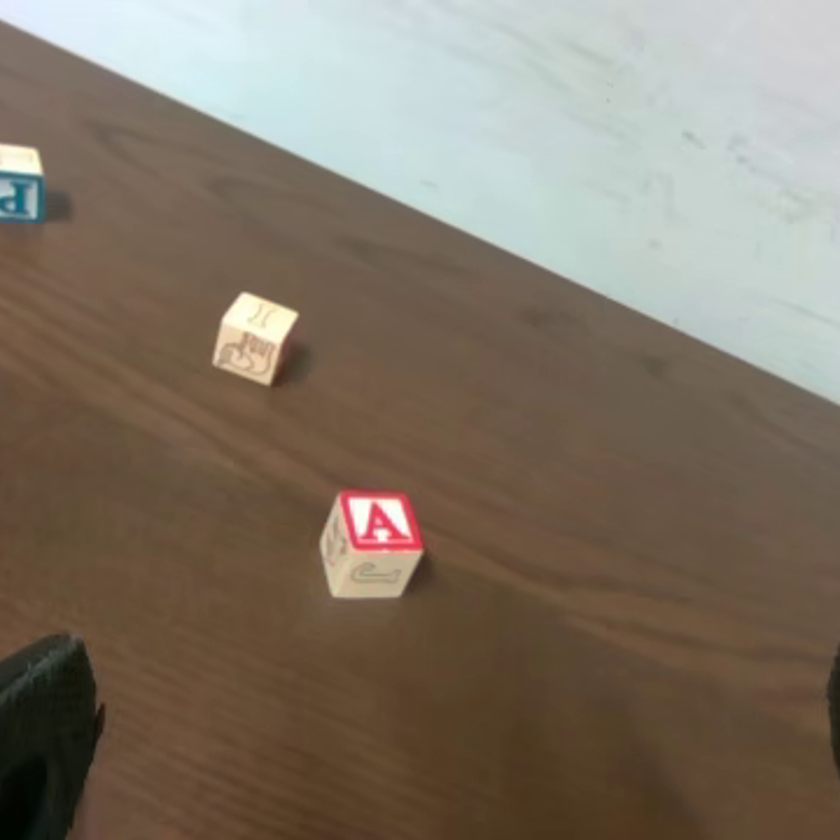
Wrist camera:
Operator: Is the block at pixel 372,533 still farther away than 5 in along the line the tool tip is pointing?
Robot: Yes
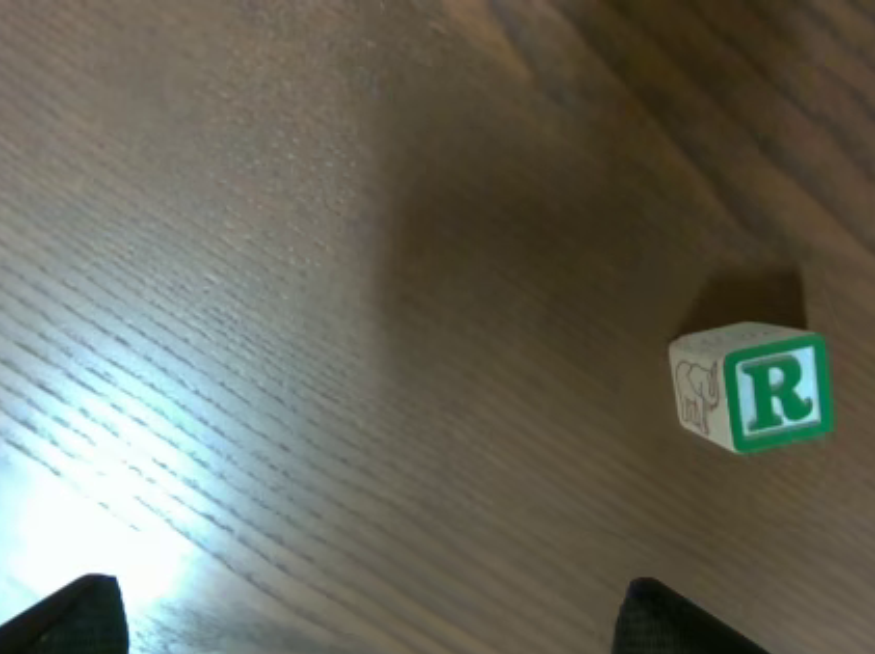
Operator: Is the block at pixel 749,370 still farther away than 7 in along the line the tool tip is pointing?
Robot: No
